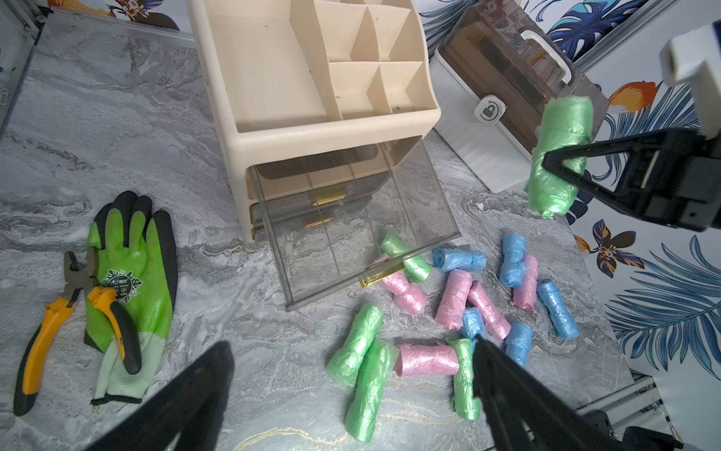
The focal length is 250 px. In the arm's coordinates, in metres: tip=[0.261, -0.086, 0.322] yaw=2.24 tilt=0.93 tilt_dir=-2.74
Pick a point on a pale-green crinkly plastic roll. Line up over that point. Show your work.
Pale-green crinkly plastic roll: at (466, 404)
Going straight down, the gripper lands at: (282, 338)
Gap right in the image ≈ 0.290 m
Gap up in the image ≈ -0.089 m
Image right, in the arm's axes = (cos(yaw), sin(yaw)) = (cos(2.24), sin(2.24)) = (-0.620, 0.784)
Image up, in the arm's axes = (-sin(yaw), cos(yaw)) = (-0.784, -0.620)
Move = gap right · image right + gap up · image up = 0.290 · (-0.620, 0.784) + (-0.089) · (-0.784, -0.620) = (-0.110, 0.283) m
New position = tip + move = (0.261, -0.086) + (-0.110, 0.283) = (0.151, 0.197) m
Distance to move = √((-0.110)² + 0.283²) = 0.304 m
Lined up before the move (within 0.02 m)? 0.304 ≥ 0.02, so no
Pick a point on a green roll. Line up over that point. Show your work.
Green roll: at (344, 363)
Going straight down, the gripper lands at: (282, 338)
Gap right in the image ≈ 0.087 m
Gap up in the image ≈ -0.030 m
Image right, in the arm's axes = (cos(yaw), sin(yaw)) = (cos(2.24), sin(2.24)) = (-0.620, 0.784)
Image up, in the arm's axes = (-sin(yaw), cos(yaw)) = (-0.784, -0.620)
Move = gap right · image right + gap up · image up = 0.087 · (-0.620, 0.784) + (-0.030) · (-0.784, -0.620) = (-0.030, 0.087) m
New position = tip + move = (0.261, -0.086) + (-0.030, 0.087) = (0.231, 0.001) m
Distance to move = √((-0.030)² + 0.087²) = 0.092 m
Lined up before the move (within 0.02 m)? 0.092 ≥ 0.02, so no
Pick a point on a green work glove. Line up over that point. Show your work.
Green work glove: at (133, 240)
Going straight down, the gripper lands at: (282, 338)
Gap right in the image ≈ -0.205 m
Gap up in the image ≈ 0.112 m
Image right, in the arm's axes = (cos(yaw), sin(yaw)) = (cos(2.24), sin(2.24)) = (-0.620, 0.784)
Image up, in the arm's axes = (-sin(yaw), cos(yaw)) = (-0.784, -0.620)
Move = gap right · image right + gap up · image up = -0.205 · (-0.620, 0.784) + 0.112 · (-0.784, -0.620) = (0.039, -0.230) m
New position = tip + move = (0.261, -0.086) + (0.039, -0.230) = (0.300, -0.316) m
Distance to move = √(0.039² + (-0.230)²) = 0.233 m
Lined up before the move (within 0.02 m)? 0.233 ≥ 0.02, so no
